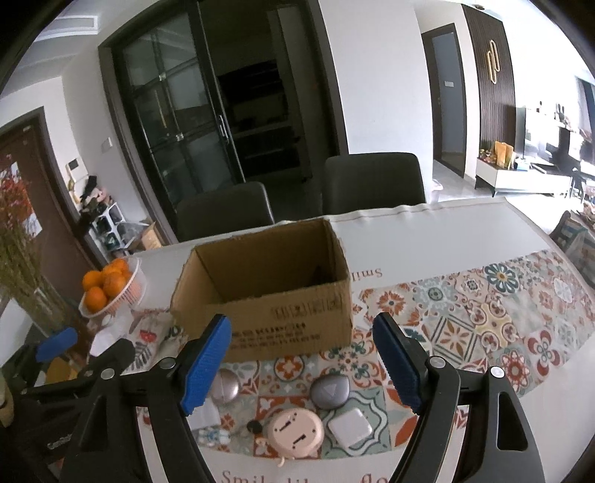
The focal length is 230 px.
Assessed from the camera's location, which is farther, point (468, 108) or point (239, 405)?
point (468, 108)

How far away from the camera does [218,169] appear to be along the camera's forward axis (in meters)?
1.477

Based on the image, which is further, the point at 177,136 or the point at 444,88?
the point at 444,88

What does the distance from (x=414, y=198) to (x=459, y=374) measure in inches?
31.57

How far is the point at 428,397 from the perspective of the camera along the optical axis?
0.059 metres

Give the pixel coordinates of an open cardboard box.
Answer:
(267, 294)

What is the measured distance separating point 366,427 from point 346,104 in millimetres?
1418

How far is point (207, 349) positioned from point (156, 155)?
1.844 meters

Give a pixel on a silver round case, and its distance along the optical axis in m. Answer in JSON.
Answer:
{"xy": [222, 386], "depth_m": 0.287}

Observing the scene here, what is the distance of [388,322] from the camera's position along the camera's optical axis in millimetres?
100

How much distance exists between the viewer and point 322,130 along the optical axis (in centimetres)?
140.8

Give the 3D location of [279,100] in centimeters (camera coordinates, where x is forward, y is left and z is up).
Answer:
(254.5, 28.8, 206.9)

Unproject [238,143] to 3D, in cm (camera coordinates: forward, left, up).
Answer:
(293.2, 89.9, 162.2)

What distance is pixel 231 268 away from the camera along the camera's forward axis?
1.302 ft

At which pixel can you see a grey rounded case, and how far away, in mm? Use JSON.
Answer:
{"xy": [330, 386], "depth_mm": 267}

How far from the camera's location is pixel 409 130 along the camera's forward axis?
1.182 m

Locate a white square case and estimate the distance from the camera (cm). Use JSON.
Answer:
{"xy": [350, 425], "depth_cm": 21.8}

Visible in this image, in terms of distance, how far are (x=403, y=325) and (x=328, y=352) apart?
13.1 centimetres

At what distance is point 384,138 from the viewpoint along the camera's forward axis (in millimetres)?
1231

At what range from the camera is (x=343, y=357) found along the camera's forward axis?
323 mm

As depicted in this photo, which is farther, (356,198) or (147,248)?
(147,248)
